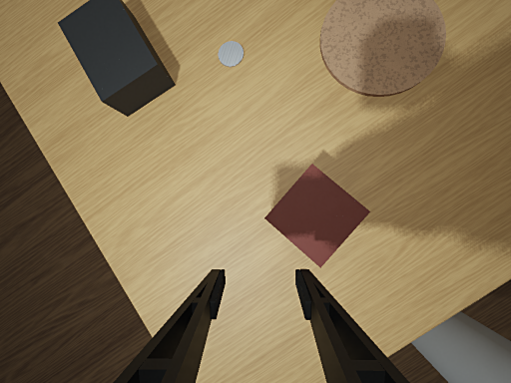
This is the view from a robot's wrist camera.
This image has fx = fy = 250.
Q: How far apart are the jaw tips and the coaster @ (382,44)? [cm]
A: 20.7 cm
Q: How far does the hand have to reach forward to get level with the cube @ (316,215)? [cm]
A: 4.7 cm
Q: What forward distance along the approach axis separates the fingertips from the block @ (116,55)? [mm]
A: 99 mm
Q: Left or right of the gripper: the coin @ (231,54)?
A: Left
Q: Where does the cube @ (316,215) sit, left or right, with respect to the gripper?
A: Right
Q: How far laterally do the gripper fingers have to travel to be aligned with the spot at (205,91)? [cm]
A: Left: 4.9 cm
